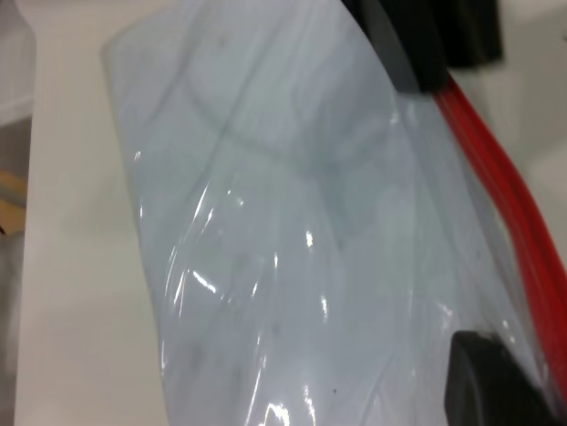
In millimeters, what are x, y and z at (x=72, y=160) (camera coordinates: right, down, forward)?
(-132, -33, 350)

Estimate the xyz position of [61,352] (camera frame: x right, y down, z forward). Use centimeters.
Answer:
(-12.3, 7.8, 30.9)

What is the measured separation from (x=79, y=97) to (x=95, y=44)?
3.9cm

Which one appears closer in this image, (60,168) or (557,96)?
(557,96)

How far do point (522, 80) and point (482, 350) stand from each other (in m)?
0.179

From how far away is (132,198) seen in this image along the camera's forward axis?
12.68 inches

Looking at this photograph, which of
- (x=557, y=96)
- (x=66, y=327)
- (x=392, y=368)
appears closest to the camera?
(x=392, y=368)

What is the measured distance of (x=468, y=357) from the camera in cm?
11.0

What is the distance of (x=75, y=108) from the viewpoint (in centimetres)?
36.4

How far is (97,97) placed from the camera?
0.359 meters

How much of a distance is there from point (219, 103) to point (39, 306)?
0.527 feet

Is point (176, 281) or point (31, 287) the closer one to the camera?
point (176, 281)

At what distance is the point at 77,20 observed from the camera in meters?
0.389

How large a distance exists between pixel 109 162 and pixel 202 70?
0.275 feet

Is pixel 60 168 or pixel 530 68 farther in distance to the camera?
pixel 60 168

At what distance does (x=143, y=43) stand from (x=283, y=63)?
0.416ft

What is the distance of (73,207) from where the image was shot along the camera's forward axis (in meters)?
0.339

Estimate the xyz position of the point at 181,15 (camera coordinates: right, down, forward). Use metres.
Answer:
(-0.064, -0.123, 0.351)

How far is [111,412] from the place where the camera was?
11.23 inches

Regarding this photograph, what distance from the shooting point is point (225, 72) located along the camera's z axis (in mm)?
294

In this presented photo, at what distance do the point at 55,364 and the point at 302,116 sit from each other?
0.194m

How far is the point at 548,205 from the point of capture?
0.233 metres

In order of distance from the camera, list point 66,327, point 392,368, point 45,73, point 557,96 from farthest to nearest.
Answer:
point 45,73 → point 66,327 → point 557,96 → point 392,368
